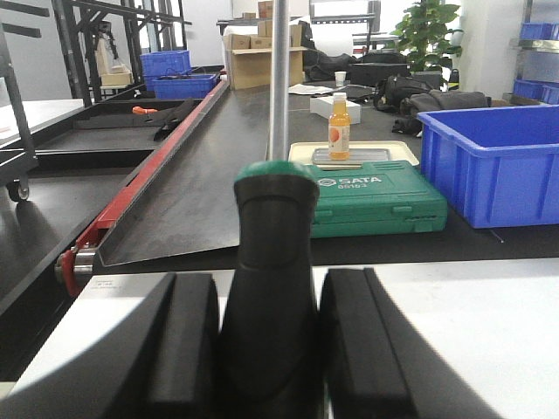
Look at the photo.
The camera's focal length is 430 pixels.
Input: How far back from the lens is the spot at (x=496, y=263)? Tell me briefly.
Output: 83.0 centimeters from the camera.
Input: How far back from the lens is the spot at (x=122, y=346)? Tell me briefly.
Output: 8.0 centimeters from the camera.
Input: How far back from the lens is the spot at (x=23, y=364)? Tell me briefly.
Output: 76.4 centimeters from the camera.
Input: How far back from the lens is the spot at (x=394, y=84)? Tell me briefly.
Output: 202.9 centimeters from the camera.
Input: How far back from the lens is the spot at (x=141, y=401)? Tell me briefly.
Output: 7.1 centimeters from the camera.
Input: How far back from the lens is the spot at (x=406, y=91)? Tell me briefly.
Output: 198.4 centimeters from the camera.
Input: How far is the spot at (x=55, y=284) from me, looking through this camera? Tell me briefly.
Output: 89.9 centimeters, roughly.
